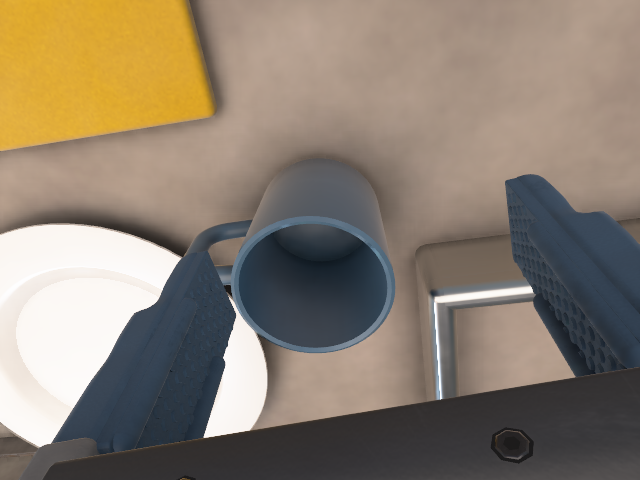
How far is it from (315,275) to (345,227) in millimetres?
104

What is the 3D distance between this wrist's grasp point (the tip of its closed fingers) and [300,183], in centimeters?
11.7

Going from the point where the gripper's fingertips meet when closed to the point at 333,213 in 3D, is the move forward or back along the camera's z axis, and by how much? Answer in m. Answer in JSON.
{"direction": "forward", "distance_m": 0.072}

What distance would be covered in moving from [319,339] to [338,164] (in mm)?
109

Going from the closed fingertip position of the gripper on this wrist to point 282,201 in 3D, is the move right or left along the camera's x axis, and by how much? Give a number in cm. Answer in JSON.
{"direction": "left", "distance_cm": 3.2}

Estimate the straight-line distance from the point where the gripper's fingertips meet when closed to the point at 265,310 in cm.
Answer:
12.6

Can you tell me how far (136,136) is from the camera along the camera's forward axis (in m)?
0.303

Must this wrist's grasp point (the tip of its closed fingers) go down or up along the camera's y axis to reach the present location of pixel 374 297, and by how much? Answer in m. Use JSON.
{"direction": "down", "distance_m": 0.028}

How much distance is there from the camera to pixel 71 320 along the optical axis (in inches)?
14.62

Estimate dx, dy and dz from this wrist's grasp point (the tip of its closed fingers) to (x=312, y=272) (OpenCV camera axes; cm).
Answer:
(-1.8, 1.8, 16.9)

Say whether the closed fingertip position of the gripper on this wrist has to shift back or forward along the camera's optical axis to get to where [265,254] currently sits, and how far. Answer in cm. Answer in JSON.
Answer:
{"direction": "forward", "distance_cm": 14.7}

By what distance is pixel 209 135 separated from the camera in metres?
0.301

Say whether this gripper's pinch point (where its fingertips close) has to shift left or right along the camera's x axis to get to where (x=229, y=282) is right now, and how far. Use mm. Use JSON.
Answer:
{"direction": "left", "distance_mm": 61}

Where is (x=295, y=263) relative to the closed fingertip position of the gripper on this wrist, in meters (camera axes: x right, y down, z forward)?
(-0.030, 0.012, 0.172)

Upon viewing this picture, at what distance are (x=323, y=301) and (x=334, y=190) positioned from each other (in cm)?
7.7

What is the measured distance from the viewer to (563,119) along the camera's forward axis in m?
0.287

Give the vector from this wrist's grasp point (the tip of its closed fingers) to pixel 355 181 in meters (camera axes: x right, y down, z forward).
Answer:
(0.009, -0.039, 0.128)

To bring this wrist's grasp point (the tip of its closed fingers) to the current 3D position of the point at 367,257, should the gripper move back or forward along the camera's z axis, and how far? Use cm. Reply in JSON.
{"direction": "forward", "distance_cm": 15.1}

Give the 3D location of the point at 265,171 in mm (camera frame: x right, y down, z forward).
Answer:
(-36, -45, 311)

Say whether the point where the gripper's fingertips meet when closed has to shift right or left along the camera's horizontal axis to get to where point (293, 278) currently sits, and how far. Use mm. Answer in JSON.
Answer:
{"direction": "left", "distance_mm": 30}
